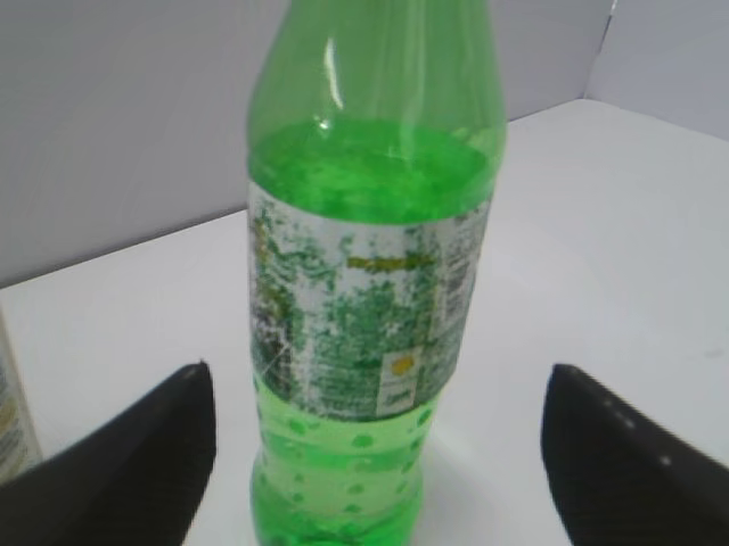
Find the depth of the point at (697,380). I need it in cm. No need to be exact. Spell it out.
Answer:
Thirty-three centimetres
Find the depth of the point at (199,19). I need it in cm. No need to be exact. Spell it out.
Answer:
Thirty-five centimetres
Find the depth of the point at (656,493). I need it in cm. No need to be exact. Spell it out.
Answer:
Eight centimetres
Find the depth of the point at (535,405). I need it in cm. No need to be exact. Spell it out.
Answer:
Twenty-nine centimetres
